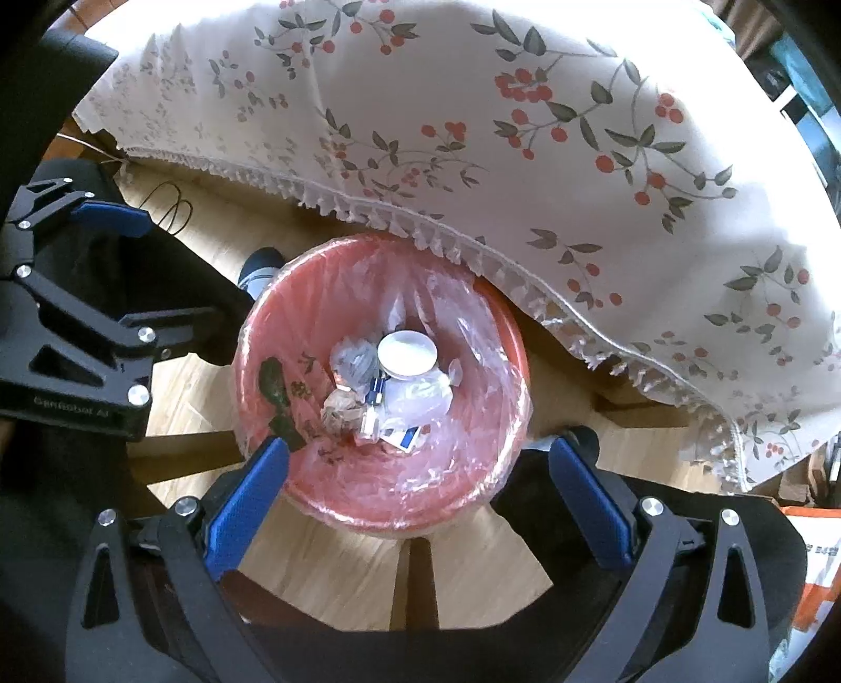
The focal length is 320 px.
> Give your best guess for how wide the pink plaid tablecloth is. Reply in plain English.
This image doesn't seem to have a pink plaid tablecloth in it.
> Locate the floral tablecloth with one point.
(526,132)
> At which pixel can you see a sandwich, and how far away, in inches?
I don't see the sandwich anywhere in the frame.
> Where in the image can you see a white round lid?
(408,355)
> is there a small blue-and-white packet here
Yes
